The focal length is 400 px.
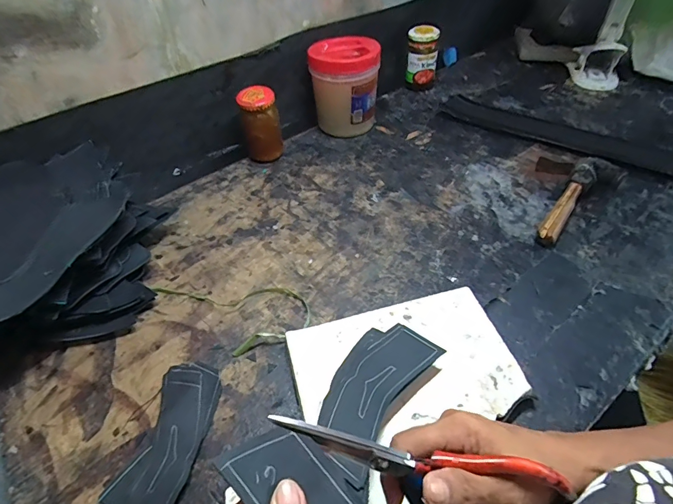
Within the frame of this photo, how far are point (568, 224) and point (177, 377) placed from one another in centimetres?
54.2

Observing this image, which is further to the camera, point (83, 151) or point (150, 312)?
point (83, 151)

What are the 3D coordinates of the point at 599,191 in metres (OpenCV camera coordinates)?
(0.392, -0.091, 0.590)

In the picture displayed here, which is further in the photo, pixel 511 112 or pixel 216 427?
pixel 511 112

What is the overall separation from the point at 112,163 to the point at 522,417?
59.6 cm

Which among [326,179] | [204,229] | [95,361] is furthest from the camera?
[326,179]

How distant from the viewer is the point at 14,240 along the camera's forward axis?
429 mm

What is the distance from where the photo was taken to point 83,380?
437 millimetres

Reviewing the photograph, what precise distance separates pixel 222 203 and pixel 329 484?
0.488 metres

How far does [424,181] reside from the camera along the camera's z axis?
638mm

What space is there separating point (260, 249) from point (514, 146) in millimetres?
471

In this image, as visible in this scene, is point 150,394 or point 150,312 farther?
point 150,312

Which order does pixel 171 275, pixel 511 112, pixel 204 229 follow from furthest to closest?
pixel 511 112
pixel 204 229
pixel 171 275

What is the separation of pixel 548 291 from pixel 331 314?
0.267 m

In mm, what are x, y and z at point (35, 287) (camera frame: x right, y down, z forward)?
(-299, 35, 393)

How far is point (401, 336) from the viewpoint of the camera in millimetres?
395

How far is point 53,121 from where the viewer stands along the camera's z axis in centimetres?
54.2

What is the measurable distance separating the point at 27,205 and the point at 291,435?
1.452ft

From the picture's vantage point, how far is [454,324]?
43.5 cm

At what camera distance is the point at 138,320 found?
0.486m

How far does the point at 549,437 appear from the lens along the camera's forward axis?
26.9cm

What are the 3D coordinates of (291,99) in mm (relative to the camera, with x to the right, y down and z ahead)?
(-84, -284, 732)

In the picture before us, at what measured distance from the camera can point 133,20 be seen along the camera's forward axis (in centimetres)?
53.1
